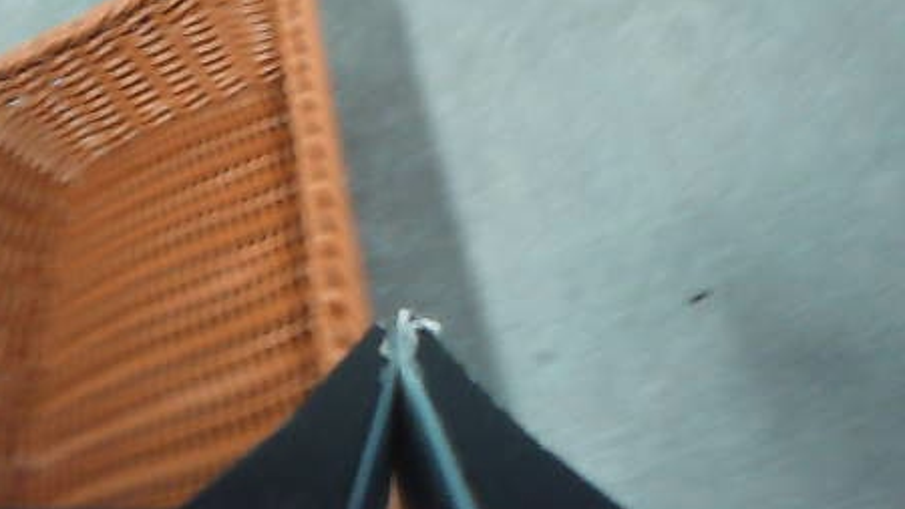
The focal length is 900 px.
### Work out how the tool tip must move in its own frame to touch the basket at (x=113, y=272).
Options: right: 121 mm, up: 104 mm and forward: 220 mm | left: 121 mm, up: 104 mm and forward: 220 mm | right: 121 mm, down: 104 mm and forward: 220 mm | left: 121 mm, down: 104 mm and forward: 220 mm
left: 121 mm, down: 104 mm and forward: 220 mm

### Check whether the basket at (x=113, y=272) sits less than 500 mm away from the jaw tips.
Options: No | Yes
Yes

